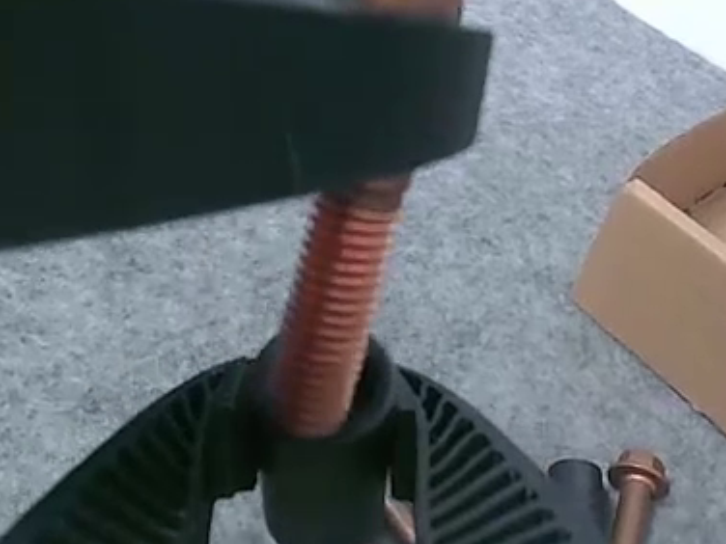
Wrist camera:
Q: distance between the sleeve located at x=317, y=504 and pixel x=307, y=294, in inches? 1.4 inches
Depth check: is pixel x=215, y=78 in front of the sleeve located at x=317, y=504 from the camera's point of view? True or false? true
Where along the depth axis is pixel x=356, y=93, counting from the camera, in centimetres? Roughly 7.1 centimetres from the viewpoint.
